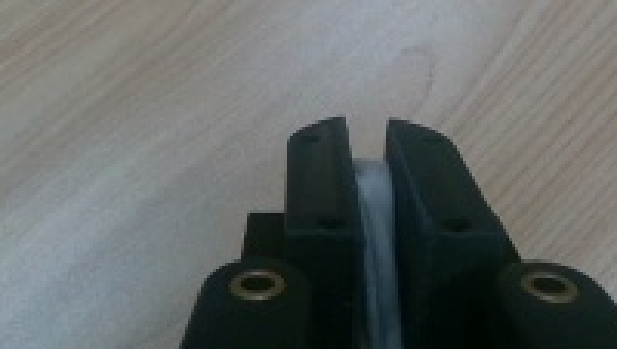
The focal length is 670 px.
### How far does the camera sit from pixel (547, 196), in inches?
about 6.8 in

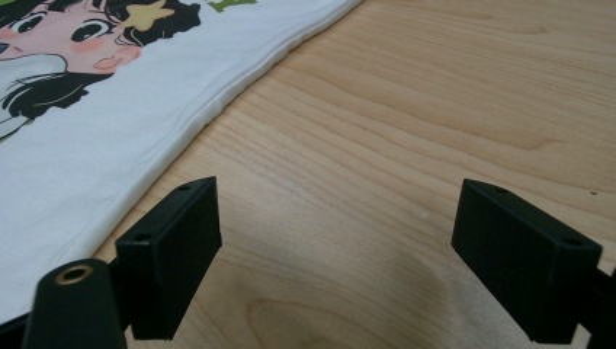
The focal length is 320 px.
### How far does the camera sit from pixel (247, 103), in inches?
about 6.3 in

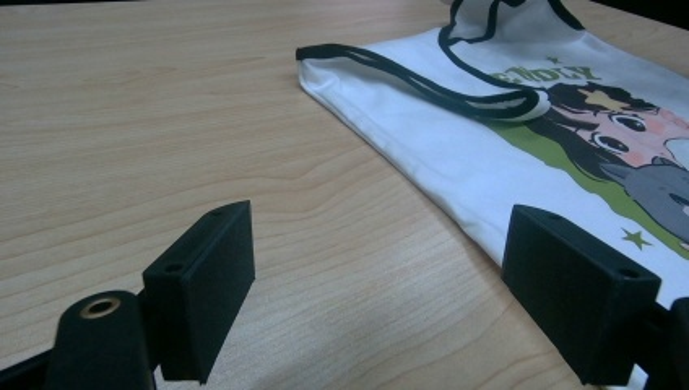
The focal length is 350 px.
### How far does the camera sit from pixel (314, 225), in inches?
about 6.5 in

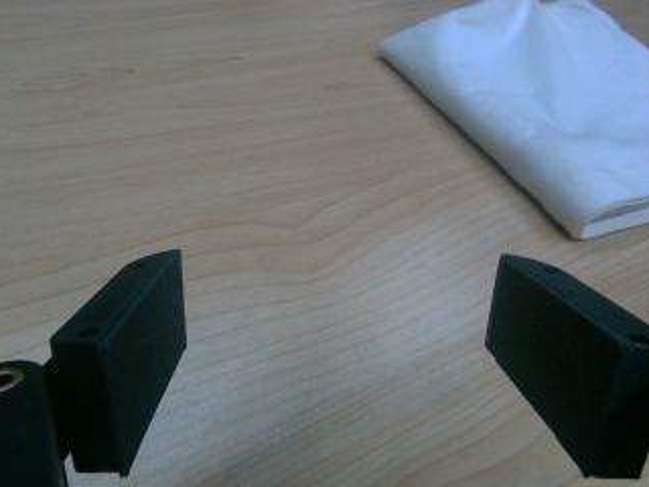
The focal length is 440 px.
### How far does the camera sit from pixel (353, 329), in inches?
about 6.2 in

